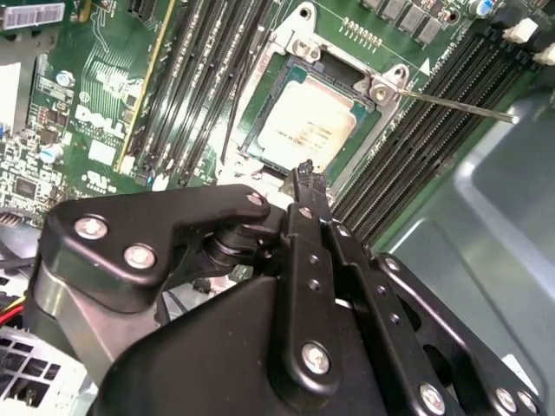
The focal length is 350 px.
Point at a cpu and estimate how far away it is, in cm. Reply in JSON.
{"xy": [308, 130], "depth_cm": 18.0}
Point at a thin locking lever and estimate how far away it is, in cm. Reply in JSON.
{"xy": [451, 104], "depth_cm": 13.4}
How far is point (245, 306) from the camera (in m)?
0.077
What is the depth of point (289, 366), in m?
0.060
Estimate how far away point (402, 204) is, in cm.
21.1
